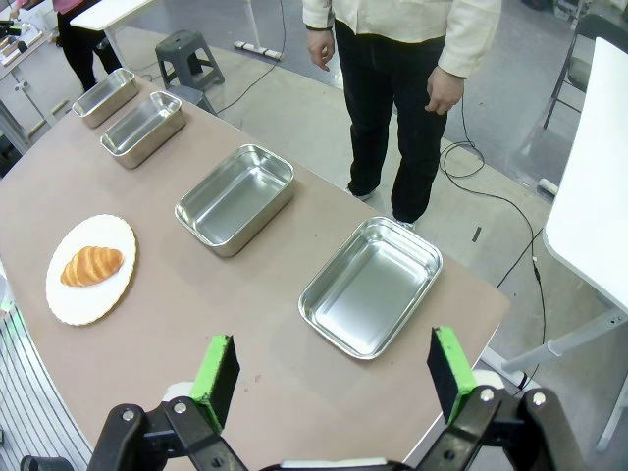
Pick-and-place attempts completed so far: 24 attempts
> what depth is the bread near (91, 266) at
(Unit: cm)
51.9
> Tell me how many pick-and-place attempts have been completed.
24 attempts have been completed so far.
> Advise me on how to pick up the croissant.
Grip it gently by its sides with light pressure so that it doesn't get crushed.
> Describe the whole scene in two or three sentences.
A tan table holds four rectangular metal pans and a round white plate with a croissant on it, with black gripper jaws lined in green at the bottom of the view. A person in a light jacket and dark trousers stands across the table, and part of another person can be seen at the upper left. Around them are a grey stool, a chair, white tables and cables on the floor.
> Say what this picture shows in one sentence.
A robot gripper with green-lined jaws is held over a tan table with four metal pans and a croissant on a round white plate, while a person stands on the far side.
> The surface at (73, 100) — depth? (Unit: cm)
247.9
